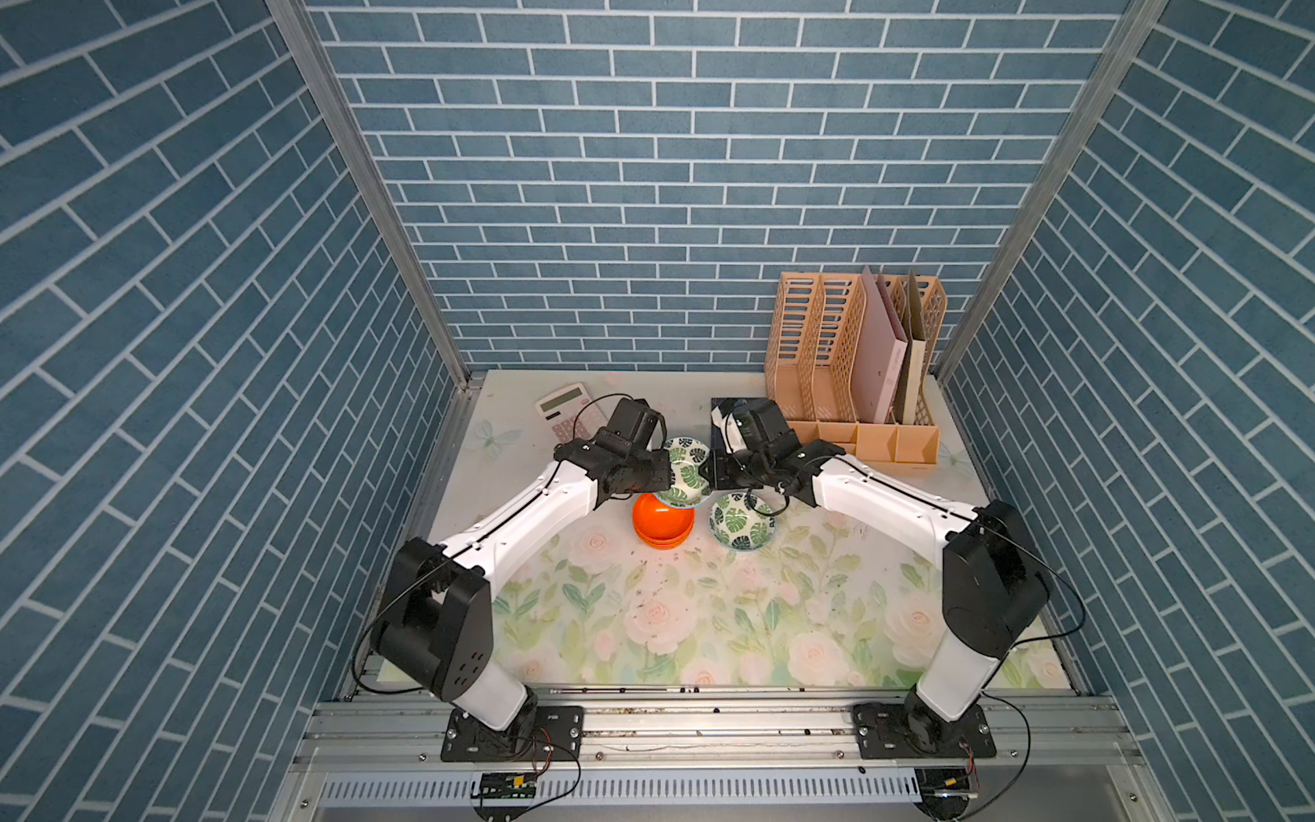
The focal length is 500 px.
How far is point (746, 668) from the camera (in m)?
0.81
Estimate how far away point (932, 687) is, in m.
0.63
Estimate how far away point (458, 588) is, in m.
0.43
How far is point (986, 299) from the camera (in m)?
1.07
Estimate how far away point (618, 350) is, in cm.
121.7
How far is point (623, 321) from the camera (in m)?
1.15
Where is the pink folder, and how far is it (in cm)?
(881, 342), 89.9 cm
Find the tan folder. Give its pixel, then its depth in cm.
(913, 381), 94.8 cm
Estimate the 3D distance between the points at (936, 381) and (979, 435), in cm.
17.5
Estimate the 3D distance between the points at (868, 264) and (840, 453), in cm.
55.9
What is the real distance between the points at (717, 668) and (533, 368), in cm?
80.9
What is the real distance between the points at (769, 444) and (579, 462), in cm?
25.6
